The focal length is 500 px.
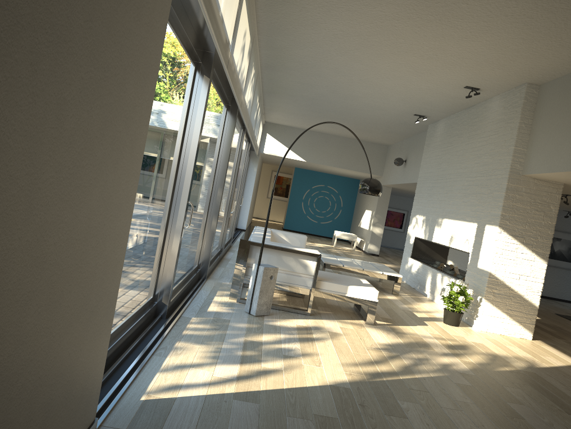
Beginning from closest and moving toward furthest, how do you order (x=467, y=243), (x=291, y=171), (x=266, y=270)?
1. (x=266, y=270)
2. (x=467, y=243)
3. (x=291, y=171)

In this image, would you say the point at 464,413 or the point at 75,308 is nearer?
the point at 75,308

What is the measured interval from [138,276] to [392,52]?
4003mm

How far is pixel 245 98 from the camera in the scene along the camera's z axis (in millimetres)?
6309

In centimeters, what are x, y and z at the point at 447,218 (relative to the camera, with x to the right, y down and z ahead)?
(252, 6, 777)

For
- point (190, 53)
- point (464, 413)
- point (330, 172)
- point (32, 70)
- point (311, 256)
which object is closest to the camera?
point (32, 70)

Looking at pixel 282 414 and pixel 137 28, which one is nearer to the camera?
pixel 137 28

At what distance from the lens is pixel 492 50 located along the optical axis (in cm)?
516

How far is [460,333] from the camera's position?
5737mm

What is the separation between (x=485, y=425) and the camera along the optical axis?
3.11 m

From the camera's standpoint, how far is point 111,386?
2.70 metres

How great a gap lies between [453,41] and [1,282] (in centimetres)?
500

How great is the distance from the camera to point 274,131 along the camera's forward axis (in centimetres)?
1357

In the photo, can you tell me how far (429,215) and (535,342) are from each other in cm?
305

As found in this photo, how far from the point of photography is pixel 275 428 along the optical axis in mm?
2541

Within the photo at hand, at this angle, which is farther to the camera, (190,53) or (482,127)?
(482,127)

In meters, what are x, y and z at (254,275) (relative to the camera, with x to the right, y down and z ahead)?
(-0.30, 0.58, 4.75)

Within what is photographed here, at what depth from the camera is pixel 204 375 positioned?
3.05 metres

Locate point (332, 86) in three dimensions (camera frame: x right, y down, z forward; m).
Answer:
(0.77, -2.07, 8.06)

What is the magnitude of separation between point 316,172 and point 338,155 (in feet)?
11.4

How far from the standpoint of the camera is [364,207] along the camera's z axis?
50.6 ft

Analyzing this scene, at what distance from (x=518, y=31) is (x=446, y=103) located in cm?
318

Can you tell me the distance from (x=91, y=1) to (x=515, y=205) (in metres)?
5.78
